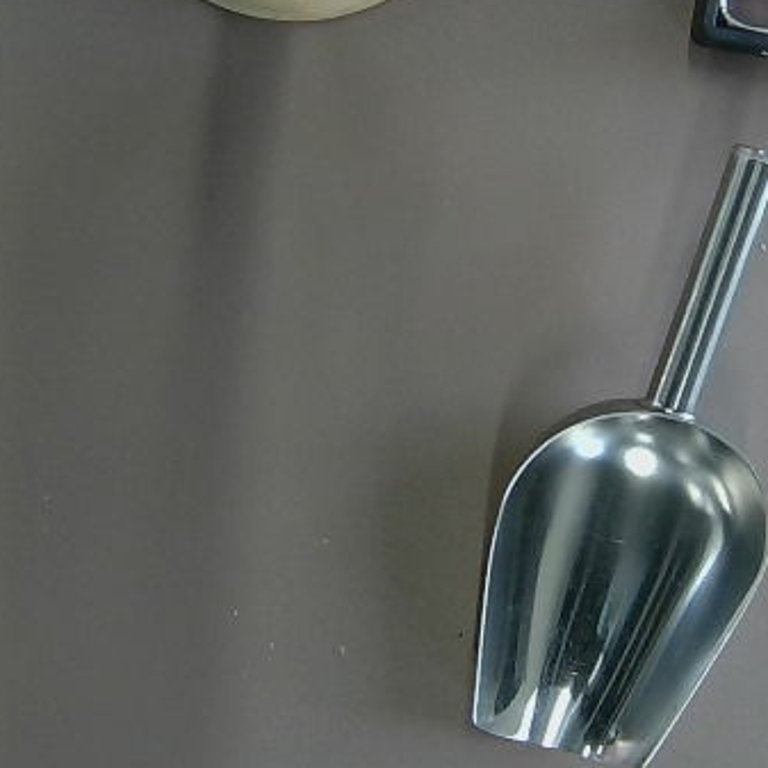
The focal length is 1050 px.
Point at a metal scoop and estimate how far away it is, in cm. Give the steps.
Position in the image: (627, 554)
Edge pixels: (578, 753), (720, 185)
Size in pixels = sqrt((720 - 578)^2 + (753 - 185)^2) = 585 px
Actual size: about 22.2 cm
Depth = focal length * actual size / size in pixels = 1050 * 22.2 / 585 = 39.8 cm
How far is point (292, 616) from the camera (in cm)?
40.4
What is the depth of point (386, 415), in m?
0.40
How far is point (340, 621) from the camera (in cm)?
40.6
